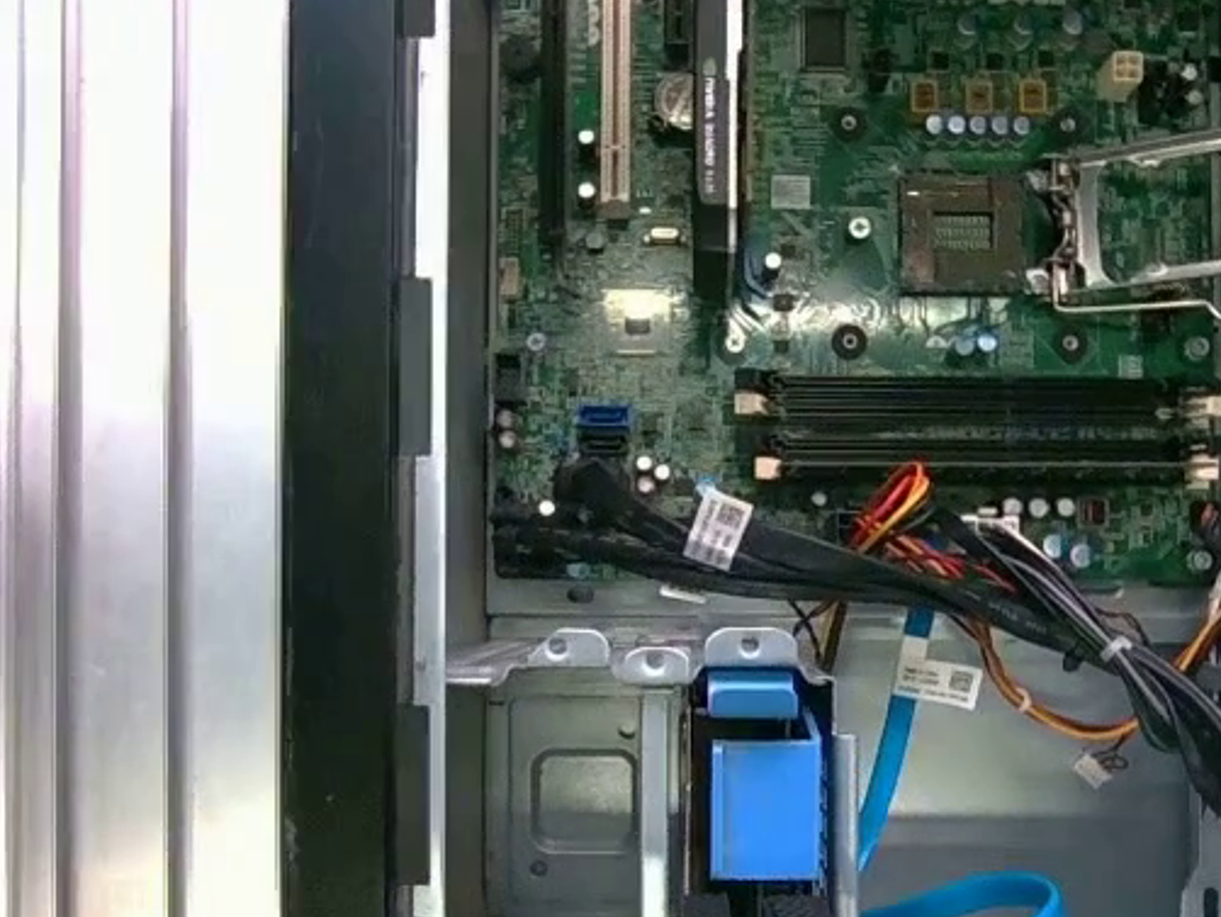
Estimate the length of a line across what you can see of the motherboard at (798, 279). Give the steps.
Actual span: about 22.9 cm
Edges: (494, 279), (1197, 279)
Span in the image = 1197 - 494 = 703 px
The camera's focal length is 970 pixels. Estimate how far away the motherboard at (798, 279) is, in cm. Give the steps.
Depth = focal length * actual span / span in the image = 970 * 22.9 / 703 = 31.6 cm
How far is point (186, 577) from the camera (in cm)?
34.2
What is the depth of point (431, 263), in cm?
17.4
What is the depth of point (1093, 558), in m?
0.323
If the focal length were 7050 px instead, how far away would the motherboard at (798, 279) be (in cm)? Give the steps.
Depth = focal length * actual span / span in the image = 7050 * 22.9 / 703 = 229.7 cm
